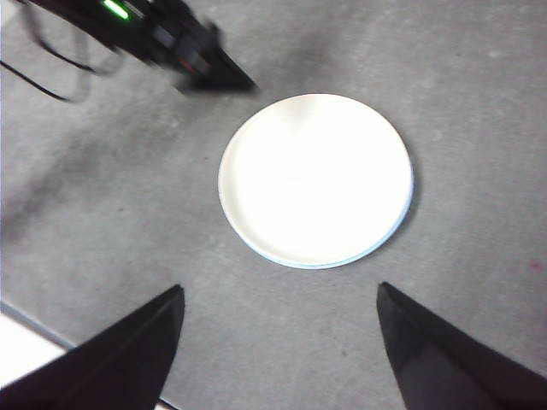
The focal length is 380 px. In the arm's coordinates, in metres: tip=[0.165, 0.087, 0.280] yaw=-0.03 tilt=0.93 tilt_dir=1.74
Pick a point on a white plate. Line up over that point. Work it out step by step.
White plate: pixel (316, 175)
Going straight down, the gripper lands at: (353, 384)
Error right in the picture ≈ -0.022 m
Error up in the picture ≈ 0.217 m
Picture right, in the arm's axes = (cos(yaw), sin(yaw)) = (cos(-0.03), sin(-0.03)) = (1.000, -0.030)
Picture up, in the arm's axes = (-sin(yaw), cos(yaw)) = (0.030, 1.000)
Move = error right · picture right + error up · picture up = -0.022 · (1.000, -0.030) + 0.217 · (0.030, 1.000) = (-0.015, 0.218) m
New position = tip + move = (0.165, 0.087) + (-0.015, 0.218) = (0.150, 0.305) m
Distance to move = √((-0.015)² + 0.218²) = 0.219 m
Lined up already (within 0.02 m)? 0.219 ≥ 0.02, so no
